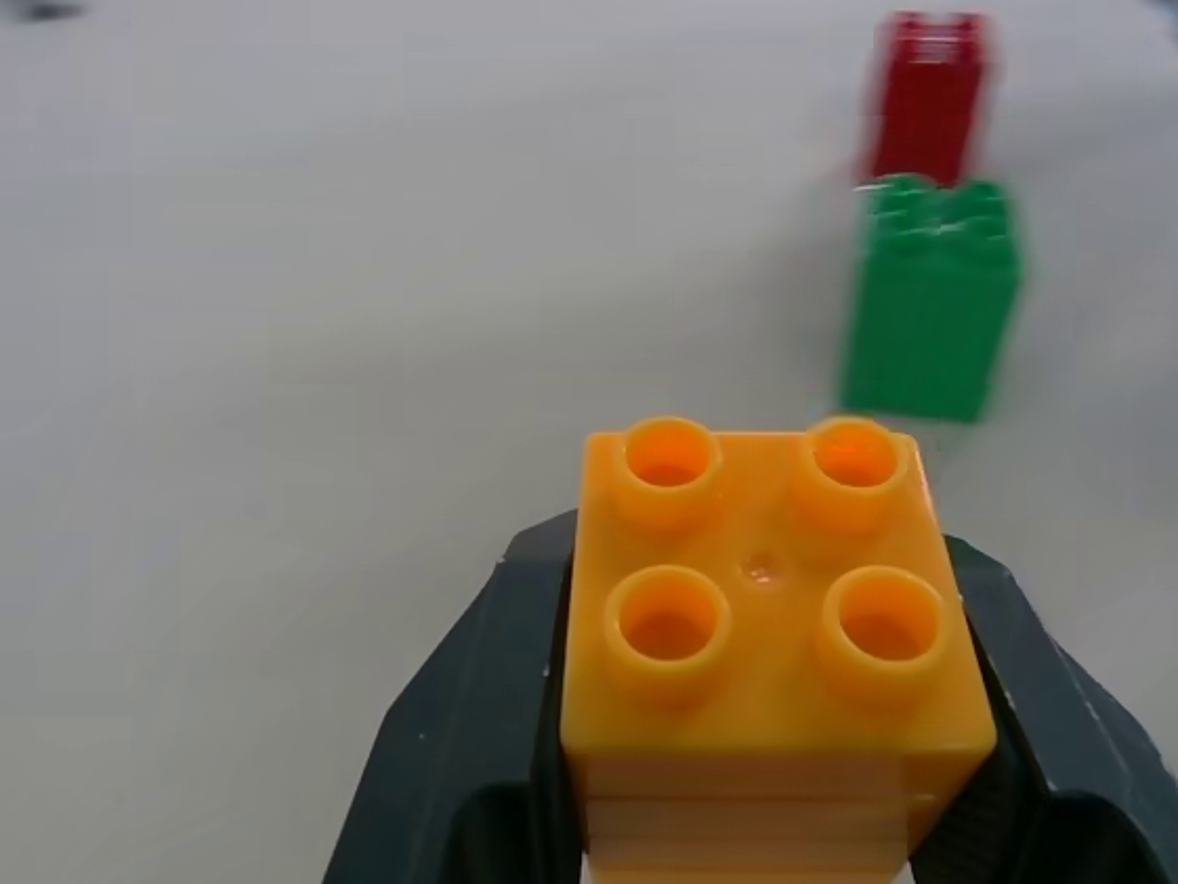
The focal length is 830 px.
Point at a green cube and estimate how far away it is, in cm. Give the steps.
Position in the image: (939, 269)
Edges: (919, 414), (951, 189)
Apparent size = √((951 - 919)² + (414 - 189)²) = 227 px
Real size ≈ 4.7 cm
Distance = focal length × real size / apparent size = 830 × 4.7 / 227 = 17.2 cm
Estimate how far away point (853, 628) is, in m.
0.067
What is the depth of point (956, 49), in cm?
22.7
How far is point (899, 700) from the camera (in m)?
0.062
